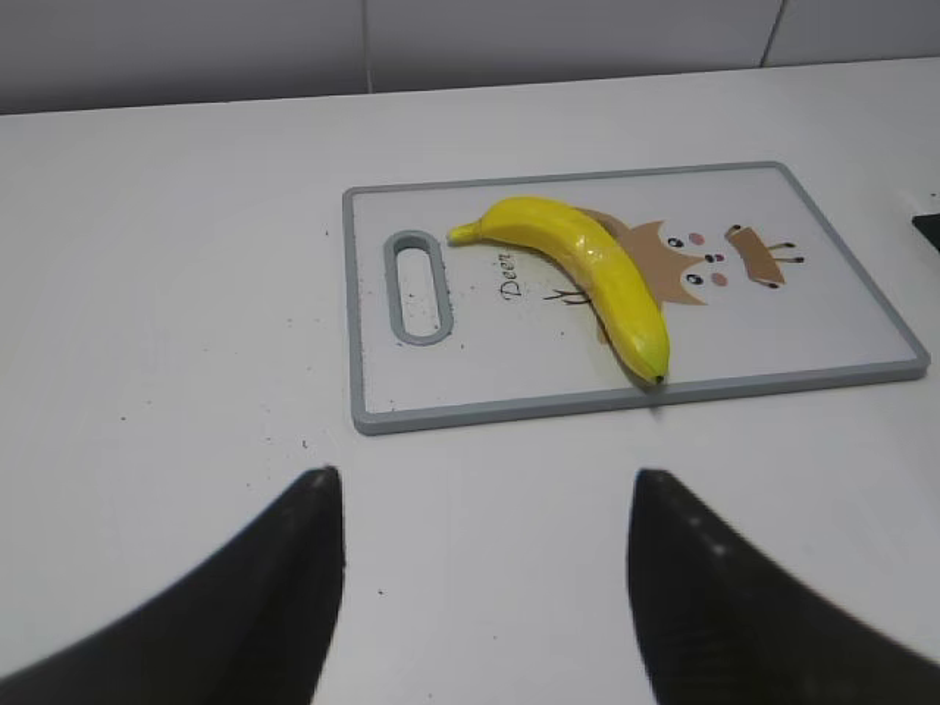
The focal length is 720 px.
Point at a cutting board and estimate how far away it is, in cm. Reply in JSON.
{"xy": [475, 334], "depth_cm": 45.1}
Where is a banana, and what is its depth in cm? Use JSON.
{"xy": [547, 226], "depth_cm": 48.1}
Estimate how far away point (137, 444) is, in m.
0.394
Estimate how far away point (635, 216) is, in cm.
53.6
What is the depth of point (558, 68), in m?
0.700
